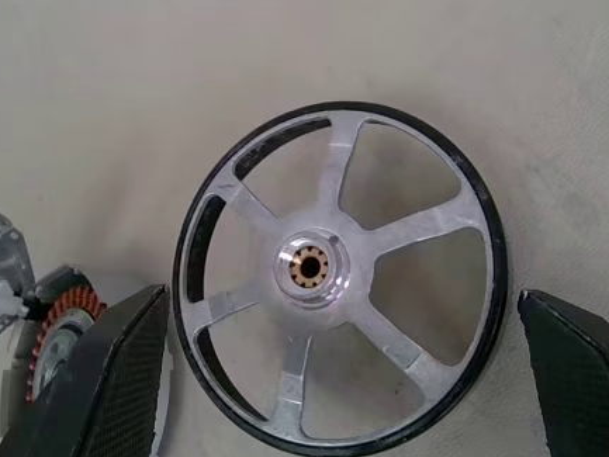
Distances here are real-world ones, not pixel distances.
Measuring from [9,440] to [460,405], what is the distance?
3.57 inches

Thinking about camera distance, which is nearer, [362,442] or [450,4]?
[362,442]

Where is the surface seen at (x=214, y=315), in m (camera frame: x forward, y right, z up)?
(0.130, -0.021, -0.020)

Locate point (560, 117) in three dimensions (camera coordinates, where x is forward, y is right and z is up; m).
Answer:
(0.124, 0.056, 0.025)

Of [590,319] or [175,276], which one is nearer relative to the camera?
[590,319]

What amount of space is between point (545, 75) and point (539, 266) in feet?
0.145

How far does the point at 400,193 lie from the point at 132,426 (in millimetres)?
87

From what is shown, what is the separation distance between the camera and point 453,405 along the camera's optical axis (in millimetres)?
112

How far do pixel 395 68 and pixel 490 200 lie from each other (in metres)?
0.053

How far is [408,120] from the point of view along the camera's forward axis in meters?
0.127

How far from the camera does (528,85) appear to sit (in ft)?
0.427

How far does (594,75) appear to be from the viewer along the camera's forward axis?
122 millimetres

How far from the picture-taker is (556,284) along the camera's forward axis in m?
0.118

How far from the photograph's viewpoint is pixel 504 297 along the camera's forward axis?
0.114 m

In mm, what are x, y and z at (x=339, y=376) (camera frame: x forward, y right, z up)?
(143, 9, -38)

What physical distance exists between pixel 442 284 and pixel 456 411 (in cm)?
2.8

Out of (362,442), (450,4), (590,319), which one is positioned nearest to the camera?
(590,319)

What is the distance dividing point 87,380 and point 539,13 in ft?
0.412

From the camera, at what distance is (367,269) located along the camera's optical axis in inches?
4.77

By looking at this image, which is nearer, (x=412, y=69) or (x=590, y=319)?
(x=590, y=319)

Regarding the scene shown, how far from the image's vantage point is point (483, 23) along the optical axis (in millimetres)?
141

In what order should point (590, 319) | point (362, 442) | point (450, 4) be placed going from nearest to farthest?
point (590, 319), point (362, 442), point (450, 4)

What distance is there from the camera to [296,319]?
127 millimetres
